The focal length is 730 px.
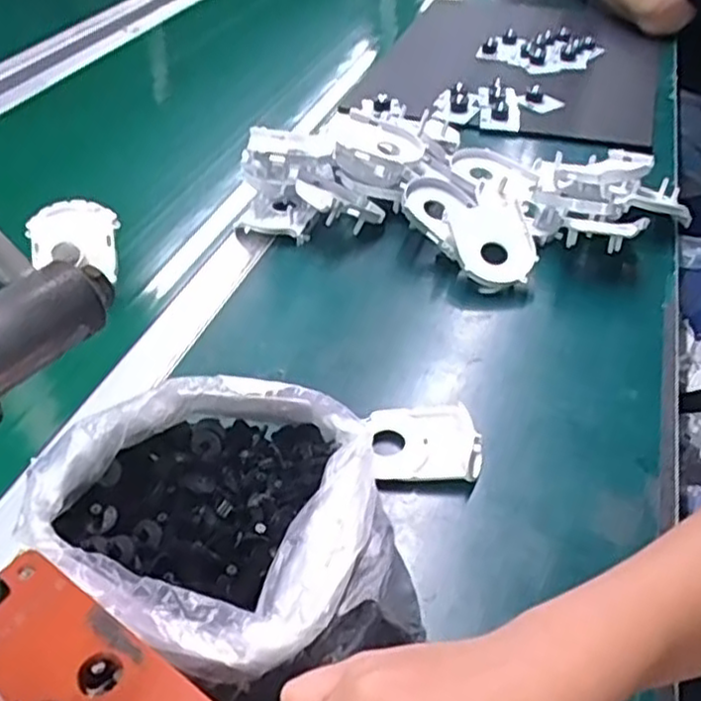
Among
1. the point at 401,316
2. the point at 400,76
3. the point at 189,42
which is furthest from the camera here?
the point at 189,42

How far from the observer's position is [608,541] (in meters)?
0.418

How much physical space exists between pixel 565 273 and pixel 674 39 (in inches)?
21.80

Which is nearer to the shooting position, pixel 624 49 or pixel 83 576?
pixel 83 576

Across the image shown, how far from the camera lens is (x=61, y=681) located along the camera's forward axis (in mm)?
292

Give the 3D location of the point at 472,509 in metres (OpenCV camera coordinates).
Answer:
(0.074, 0.096, 0.444)

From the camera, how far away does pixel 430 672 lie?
0.825 feet

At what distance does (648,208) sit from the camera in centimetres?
63.8

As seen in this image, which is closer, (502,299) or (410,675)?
(410,675)

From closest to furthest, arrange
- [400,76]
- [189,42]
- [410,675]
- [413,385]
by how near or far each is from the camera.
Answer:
[410,675], [413,385], [400,76], [189,42]

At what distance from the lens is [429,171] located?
2.257 feet

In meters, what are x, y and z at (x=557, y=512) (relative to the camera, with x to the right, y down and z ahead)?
(0.123, 0.096, 0.435)

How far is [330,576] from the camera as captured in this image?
1.154 ft

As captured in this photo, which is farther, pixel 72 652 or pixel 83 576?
pixel 83 576

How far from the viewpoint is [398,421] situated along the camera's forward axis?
1.578ft

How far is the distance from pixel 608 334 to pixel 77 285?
0.447 m

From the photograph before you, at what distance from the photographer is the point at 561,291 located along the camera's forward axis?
612mm

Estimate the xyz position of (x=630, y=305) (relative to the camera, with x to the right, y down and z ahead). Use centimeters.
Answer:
(23.8, -3.8, 62.1)

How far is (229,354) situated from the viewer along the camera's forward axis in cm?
54.6

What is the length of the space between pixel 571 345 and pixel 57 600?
385 millimetres

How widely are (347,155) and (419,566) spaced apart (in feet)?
1.279

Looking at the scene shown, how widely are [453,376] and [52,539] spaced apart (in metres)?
0.284

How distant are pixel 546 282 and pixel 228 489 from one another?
325 mm
